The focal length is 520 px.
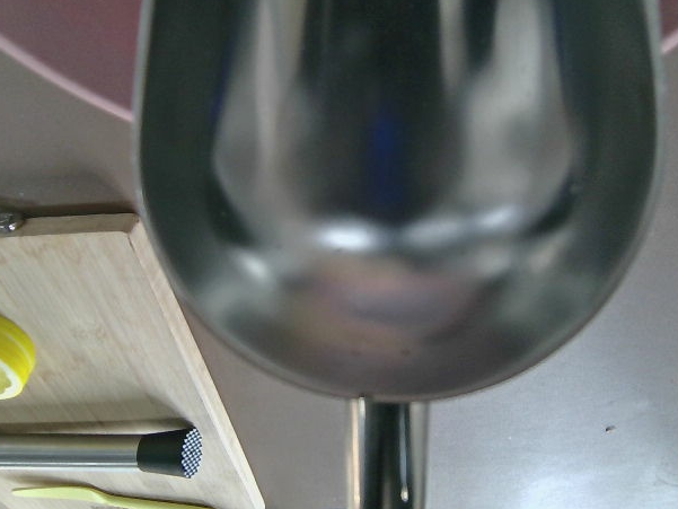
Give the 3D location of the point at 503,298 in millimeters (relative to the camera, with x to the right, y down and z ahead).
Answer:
(42, 11, 135)

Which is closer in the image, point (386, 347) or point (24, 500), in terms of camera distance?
point (386, 347)

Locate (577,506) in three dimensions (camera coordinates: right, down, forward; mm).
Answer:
(203, 214, 445)

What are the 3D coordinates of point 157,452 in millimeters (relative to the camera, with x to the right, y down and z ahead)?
(-121, 132, 346)

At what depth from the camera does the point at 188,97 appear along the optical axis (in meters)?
0.13

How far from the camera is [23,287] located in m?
0.28

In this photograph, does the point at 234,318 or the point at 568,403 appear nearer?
the point at 234,318

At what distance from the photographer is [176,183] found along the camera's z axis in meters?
0.13

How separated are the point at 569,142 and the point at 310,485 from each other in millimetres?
394

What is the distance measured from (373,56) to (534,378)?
27.0 centimetres

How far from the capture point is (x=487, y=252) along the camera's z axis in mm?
128

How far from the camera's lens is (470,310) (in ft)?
0.43

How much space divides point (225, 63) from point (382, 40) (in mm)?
39

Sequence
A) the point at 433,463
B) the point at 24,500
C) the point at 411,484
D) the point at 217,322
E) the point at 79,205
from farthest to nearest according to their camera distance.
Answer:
the point at 24,500 > the point at 433,463 > the point at 79,205 > the point at 217,322 > the point at 411,484

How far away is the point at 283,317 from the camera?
0.410 ft

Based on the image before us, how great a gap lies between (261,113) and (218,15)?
0.03 m

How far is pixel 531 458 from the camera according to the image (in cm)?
39.8

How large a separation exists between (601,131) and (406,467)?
102 millimetres

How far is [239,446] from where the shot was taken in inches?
15.95

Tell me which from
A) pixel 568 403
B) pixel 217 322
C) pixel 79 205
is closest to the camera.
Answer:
pixel 217 322

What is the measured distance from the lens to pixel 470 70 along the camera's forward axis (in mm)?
126

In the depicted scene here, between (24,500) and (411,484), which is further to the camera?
(24,500)

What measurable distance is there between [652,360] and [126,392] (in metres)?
0.33
